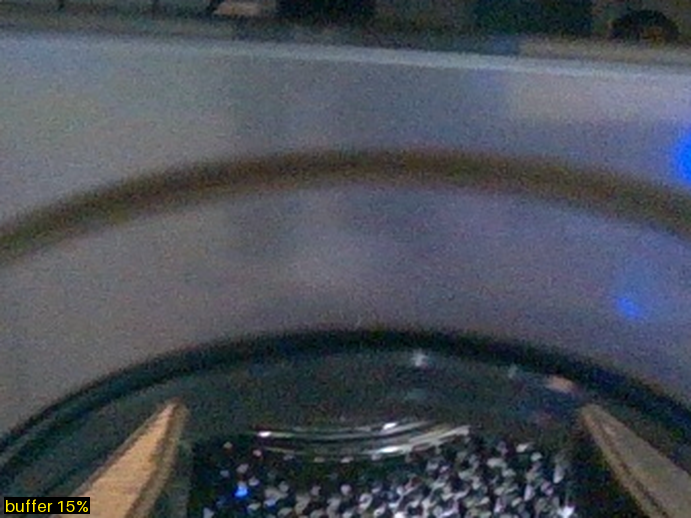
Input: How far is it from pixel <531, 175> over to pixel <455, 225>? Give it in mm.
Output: 25 millimeters
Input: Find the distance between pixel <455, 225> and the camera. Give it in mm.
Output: Looks like 242 millimeters.
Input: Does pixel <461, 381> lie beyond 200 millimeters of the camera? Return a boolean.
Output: True
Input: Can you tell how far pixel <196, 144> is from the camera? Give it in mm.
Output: Depth: 222 millimeters.
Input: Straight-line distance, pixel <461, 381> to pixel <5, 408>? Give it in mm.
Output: roughly 148 millimeters
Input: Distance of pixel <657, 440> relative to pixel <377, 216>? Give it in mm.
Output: It comes to 128 millimeters.
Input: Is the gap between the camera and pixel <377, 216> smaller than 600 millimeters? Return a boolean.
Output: True
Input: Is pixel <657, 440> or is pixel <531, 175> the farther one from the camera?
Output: My answer is pixel <657, 440>.
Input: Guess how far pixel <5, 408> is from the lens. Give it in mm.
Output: Approximately 261 millimeters.
